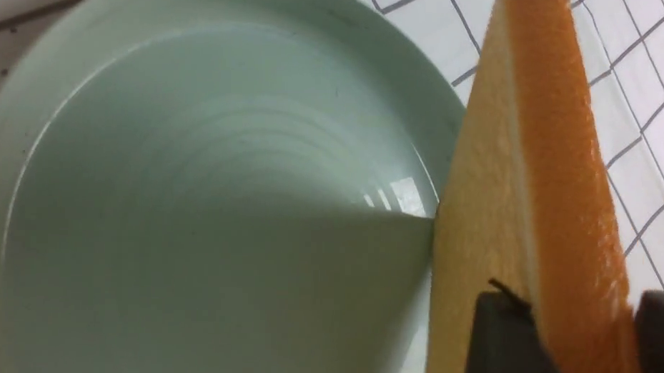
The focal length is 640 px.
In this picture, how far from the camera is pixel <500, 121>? 133 millimeters
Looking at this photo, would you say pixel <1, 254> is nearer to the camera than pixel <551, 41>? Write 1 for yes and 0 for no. 0
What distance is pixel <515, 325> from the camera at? 100 millimeters
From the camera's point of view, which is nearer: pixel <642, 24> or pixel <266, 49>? pixel <266, 49>
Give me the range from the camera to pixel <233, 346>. 192 millimeters
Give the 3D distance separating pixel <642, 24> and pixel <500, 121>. 349 millimeters
